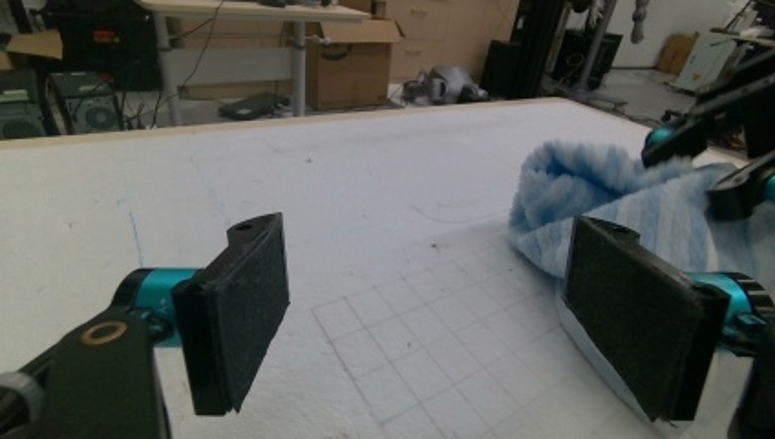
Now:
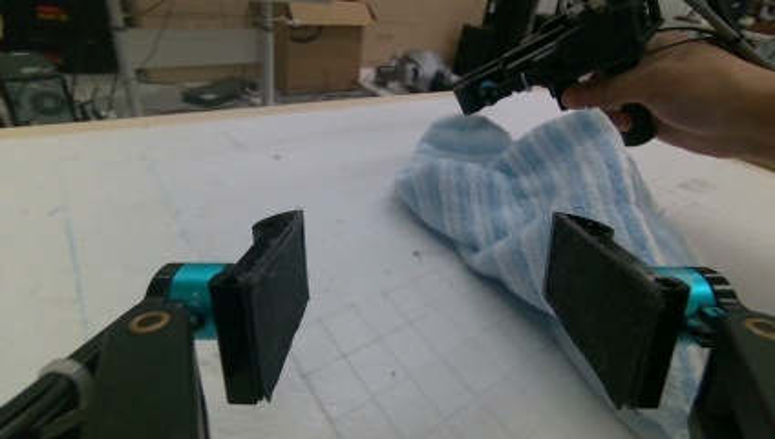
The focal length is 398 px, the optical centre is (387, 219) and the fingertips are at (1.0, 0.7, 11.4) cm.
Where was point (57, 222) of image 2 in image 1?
[122, 211]
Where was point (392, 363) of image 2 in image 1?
[408, 335]
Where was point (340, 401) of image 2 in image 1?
[361, 363]
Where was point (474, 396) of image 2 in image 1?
[481, 366]
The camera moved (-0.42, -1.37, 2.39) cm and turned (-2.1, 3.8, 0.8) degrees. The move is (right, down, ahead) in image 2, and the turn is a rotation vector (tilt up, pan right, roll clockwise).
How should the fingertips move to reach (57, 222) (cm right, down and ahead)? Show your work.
Same point in image 1: (122, 211)
Lens distortion: small
Corrected for the turn = (122, 211) rotated by (2.1, -3.8, -0.8) degrees = (82, 200)
Disparity in x = 82 - 57 = 25 px
Pixels from centre = 82 - 387 = -305 px
Depth = (focal length * move right - pixels from centre * move ahead) / disparity = (398 * (-0.42) - (-305) * 2.39) / 25 = (-167.16 - (-728.95)) / 25 = 561.79 / 25 = 22.5 cm
Right of the camera: about -18.9 cm
Down from the camera: about 0.2 cm
From the fingertips = (right, down, depth) - fingertips = (-18.9, 0.2, 22.5) - (1.0, 0.7, 11.4) = (-19.9, -0.5, 11.1) cm
Between the fingers? no
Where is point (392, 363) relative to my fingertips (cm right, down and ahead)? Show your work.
Same point in image 1: (408, 335)
Lens distortion: small
Corrected for the turn = (408, 335) rotated by (2.1, -3.8, -0.8) degrees = (383, 319)
Disparity in y = 319 - 363 = -44 px
Pixels from centre = 319 - 219 = 100 px
Depth = (focal length * move down - pixels from centre * move ahead) / disparity = (398 * (-1.37) - 100 * 2.39) / (-44) = (-545.26 - 239) / (-44) = -784.26 / (-44) = 17.8 cm
Right of the camera = (x - centre x) * depth / focal length = (392 - 387) * 17.8 / 398 = 0.2 cm
Down from the camera = (y - centre y) * depth / focal length = (363 - 219) * 17.8 / 398 = 6.4 cm
From the fingertips = (right, down, depth) - fingertips = (0.2, 6.4, 17.8) - (1.0, 0.7, 11.4) = (-0.8, 5.7, 6.4) cm
Between the fingers? no
